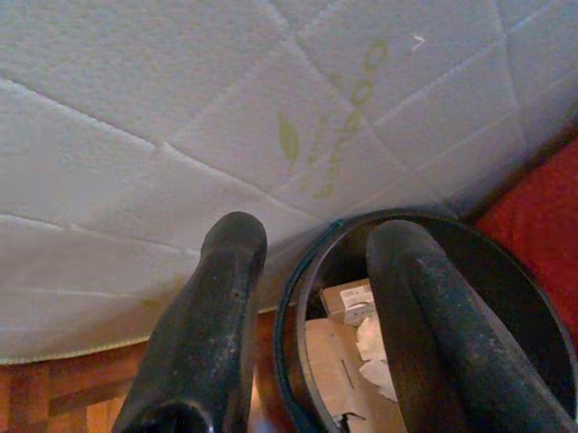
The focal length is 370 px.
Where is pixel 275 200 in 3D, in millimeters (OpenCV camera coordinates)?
(-14, -14, 322)

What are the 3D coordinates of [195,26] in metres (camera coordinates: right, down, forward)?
(-0.045, -0.090, 0.169)

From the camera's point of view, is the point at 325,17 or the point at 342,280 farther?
the point at 342,280

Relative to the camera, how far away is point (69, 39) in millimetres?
158

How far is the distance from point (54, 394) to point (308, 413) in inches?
15.99

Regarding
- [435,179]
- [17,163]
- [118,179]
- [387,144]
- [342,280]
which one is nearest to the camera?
[17,163]

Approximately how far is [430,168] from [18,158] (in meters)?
0.332

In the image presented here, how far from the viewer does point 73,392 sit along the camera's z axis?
0.520 meters

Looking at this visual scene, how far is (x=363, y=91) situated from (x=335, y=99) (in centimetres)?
2.0

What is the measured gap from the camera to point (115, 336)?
514 millimetres

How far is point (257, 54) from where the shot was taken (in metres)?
0.191

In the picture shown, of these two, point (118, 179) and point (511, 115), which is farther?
point (511, 115)

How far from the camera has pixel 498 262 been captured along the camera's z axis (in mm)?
422

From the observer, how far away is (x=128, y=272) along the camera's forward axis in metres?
0.359

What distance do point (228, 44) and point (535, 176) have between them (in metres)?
0.371

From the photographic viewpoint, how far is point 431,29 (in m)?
0.212

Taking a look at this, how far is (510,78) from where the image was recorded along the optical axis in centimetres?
27.4

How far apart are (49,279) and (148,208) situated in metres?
0.136

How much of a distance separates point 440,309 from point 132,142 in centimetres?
20.6

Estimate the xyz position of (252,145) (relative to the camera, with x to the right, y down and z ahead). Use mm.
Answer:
(-27, -49, 252)

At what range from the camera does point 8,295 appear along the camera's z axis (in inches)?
13.06

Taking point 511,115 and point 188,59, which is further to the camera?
point 511,115

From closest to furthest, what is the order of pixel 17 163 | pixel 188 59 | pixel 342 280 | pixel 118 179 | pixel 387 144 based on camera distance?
pixel 188 59 → pixel 17 163 → pixel 118 179 → pixel 387 144 → pixel 342 280
